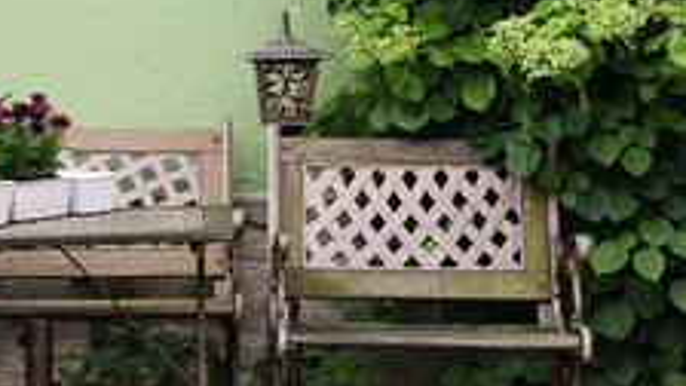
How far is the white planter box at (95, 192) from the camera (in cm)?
656.6
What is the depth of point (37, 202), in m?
6.426
